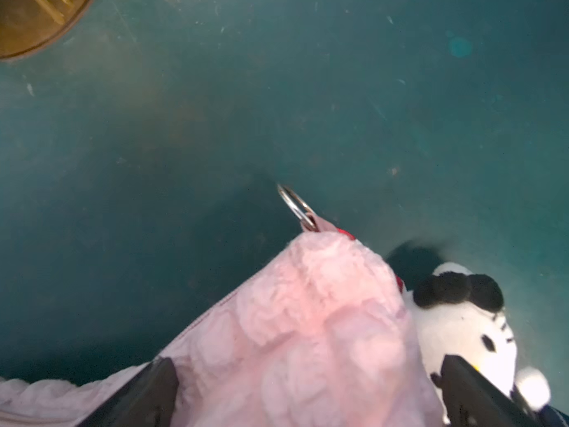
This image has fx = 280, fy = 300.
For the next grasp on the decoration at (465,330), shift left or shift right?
For the decoration at (465,330), it's right.

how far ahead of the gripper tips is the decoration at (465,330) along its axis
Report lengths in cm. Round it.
The decoration at (465,330) is 2 cm ahead.

